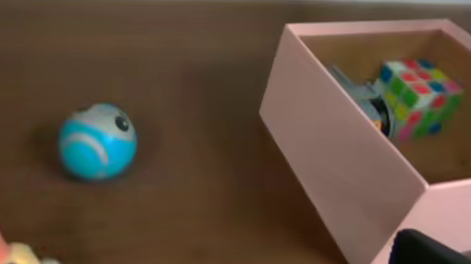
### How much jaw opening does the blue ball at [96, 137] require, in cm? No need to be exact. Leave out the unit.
6

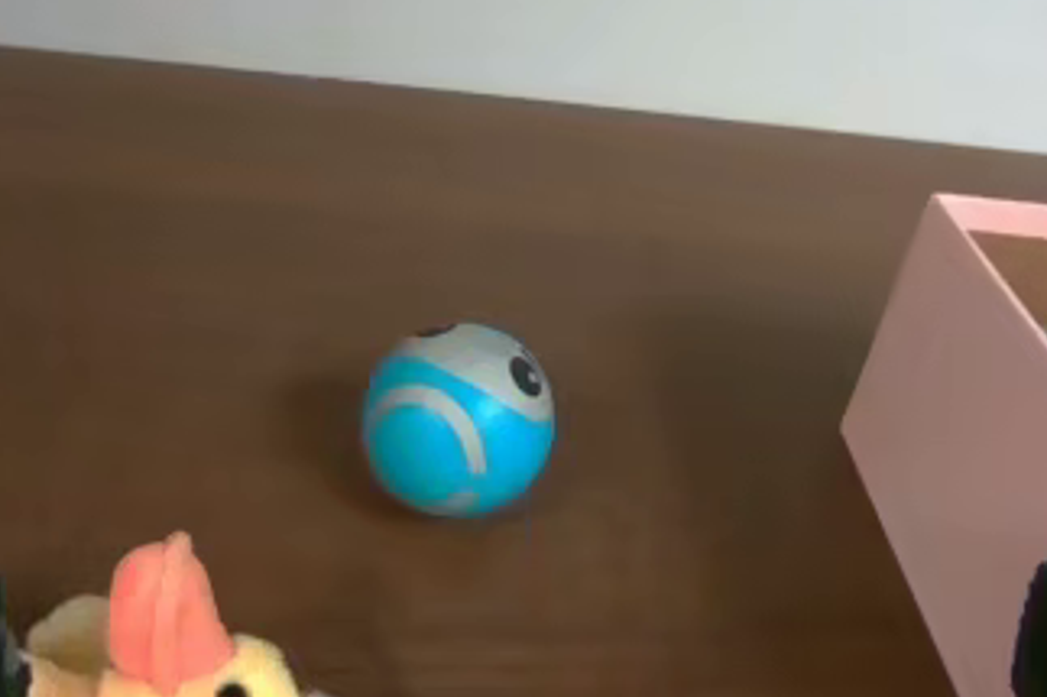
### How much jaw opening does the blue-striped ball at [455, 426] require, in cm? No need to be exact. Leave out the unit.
5

